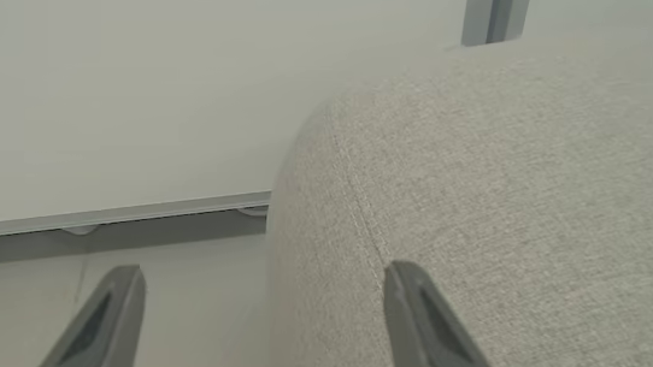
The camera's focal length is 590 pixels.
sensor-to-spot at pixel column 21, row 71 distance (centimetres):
58
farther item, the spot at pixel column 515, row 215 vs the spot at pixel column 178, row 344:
spot at pixel column 178, row 344
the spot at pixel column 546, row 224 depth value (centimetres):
22
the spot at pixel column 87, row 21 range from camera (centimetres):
57
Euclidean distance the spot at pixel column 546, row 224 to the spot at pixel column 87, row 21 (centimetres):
50
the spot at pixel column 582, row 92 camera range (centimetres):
30
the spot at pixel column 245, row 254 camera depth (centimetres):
75
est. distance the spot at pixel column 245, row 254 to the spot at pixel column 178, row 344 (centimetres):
17
